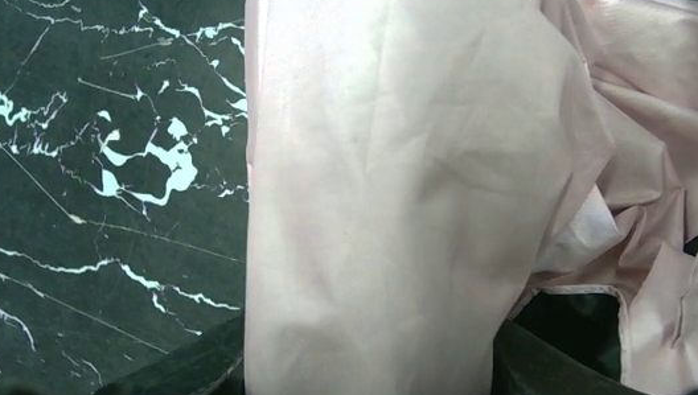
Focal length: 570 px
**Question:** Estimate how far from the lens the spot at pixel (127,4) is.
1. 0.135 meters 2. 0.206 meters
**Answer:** 2. 0.206 meters

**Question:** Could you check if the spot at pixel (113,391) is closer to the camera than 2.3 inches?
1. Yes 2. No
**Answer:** 2. No

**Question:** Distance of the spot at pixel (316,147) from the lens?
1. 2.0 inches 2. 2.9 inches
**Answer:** 2. 2.9 inches

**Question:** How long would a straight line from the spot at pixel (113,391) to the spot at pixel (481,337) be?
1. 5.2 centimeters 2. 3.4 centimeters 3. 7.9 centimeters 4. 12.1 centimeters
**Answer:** 1. 5.2 centimeters

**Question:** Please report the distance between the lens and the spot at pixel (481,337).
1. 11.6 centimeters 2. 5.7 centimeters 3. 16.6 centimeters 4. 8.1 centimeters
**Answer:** 4. 8.1 centimeters

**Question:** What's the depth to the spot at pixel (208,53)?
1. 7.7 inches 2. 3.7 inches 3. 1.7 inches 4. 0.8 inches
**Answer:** 1. 7.7 inches

